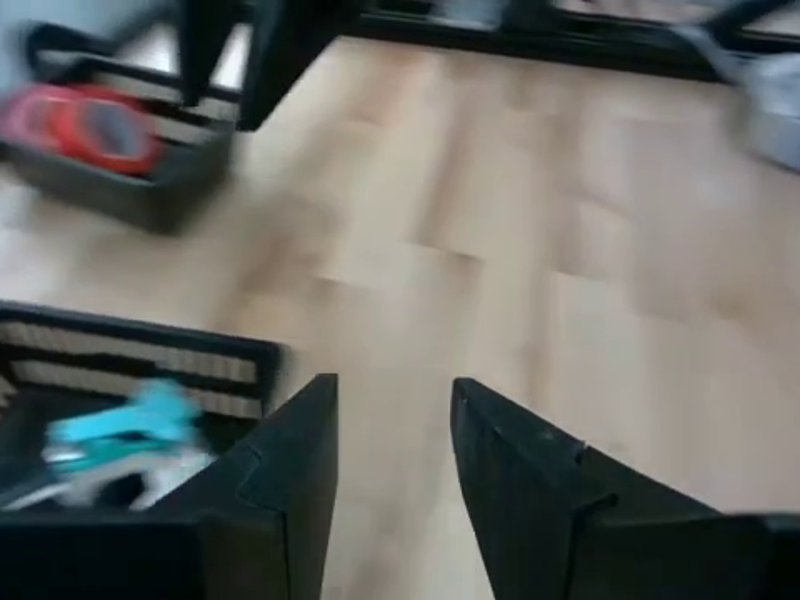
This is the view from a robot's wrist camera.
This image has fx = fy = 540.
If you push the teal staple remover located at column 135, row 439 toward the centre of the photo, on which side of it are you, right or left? left
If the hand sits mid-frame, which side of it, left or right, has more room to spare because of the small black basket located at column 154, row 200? right
